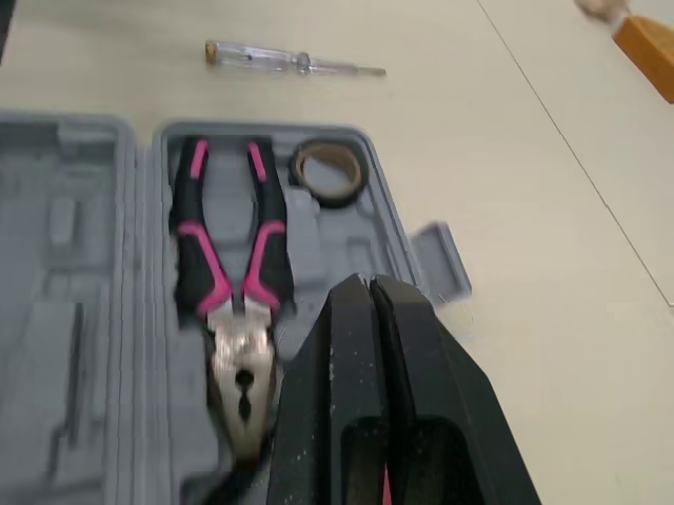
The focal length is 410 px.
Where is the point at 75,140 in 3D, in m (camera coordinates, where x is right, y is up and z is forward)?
(-0.126, 0.057, 0.199)

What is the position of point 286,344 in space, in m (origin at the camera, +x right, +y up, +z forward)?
(-0.021, -0.038, 0.181)

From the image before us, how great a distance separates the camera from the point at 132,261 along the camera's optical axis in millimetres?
171

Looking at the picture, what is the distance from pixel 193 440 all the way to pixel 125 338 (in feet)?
0.15

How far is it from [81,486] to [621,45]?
605 millimetres

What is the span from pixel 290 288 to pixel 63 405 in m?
0.09

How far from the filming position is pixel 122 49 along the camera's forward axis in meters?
0.26

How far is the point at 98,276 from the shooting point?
0.17m

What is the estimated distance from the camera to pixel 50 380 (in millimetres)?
144

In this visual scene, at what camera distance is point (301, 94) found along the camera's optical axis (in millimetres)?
275

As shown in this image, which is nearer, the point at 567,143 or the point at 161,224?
the point at 161,224

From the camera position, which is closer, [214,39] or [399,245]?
[399,245]

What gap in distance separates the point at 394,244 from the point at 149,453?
139 mm

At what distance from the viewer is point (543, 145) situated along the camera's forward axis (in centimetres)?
32.3

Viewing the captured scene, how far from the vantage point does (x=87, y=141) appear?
200 mm

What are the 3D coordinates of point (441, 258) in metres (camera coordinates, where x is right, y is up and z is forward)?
(0.051, -0.001, 0.198)

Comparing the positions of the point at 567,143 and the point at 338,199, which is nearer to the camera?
the point at 338,199

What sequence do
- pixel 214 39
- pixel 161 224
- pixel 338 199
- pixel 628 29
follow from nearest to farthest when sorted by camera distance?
pixel 161 224, pixel 338 199, pixel 214 39, pixel 628 29

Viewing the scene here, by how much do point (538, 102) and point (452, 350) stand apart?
1.174 ft

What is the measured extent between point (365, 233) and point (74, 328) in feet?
0.45

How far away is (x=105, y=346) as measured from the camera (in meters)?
0.15

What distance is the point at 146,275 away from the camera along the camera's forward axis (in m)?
0.17

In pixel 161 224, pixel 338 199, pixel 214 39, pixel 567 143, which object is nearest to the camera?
pixel 161 224
